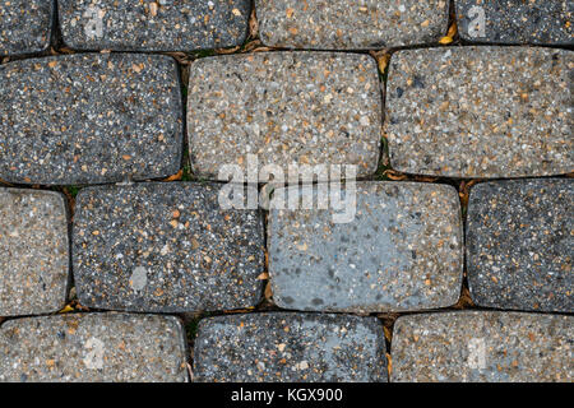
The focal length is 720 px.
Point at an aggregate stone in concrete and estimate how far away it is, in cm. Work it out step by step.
Position in the image: (285, 110)
Opposite edges: (188, 112), (382, 107)
Apparent size = sqrt((382 - 188)^2 + (112 - 107)^2) = 194 px
Actual size ≈ 21.0 cm
Distance from the camera = focal length * actual size / apparent size = 720 * 21.0 / 194 = 77.9 cm
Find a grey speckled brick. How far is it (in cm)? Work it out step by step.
Position in the image: (370, 251)
Opposite edges: (271, 264), (462, 239)
Apparent size = sqrt((462 - 271)^2 + (264 - 239)^2) = 193 px
Actual size ≈ 21.0 cm
Distance from the camera = focal length * actual size / apparent size = 720 * 21.0 / 193 = 78.3 cm
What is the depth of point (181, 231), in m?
0.791
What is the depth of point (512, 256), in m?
0.782
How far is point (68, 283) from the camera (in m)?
0.809
